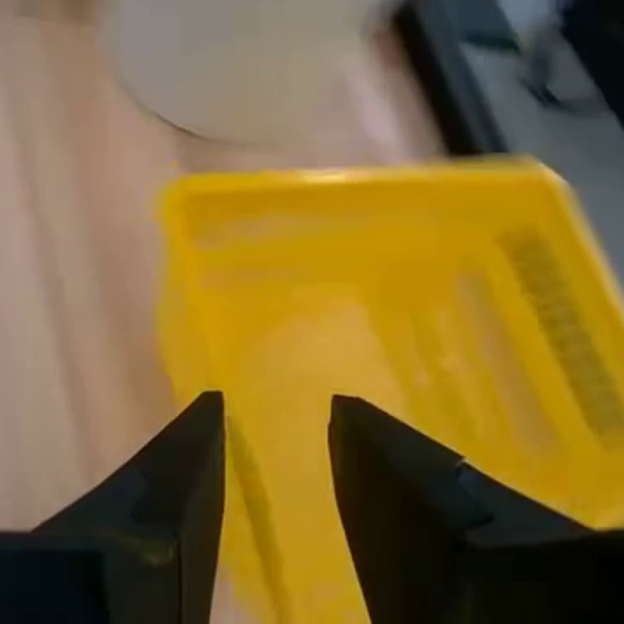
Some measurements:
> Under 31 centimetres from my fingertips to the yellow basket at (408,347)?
yes
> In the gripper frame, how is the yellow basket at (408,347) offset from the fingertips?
right by 5.8 centimetres / down by 3.3 centimetres / forward by 10.5 centimetres
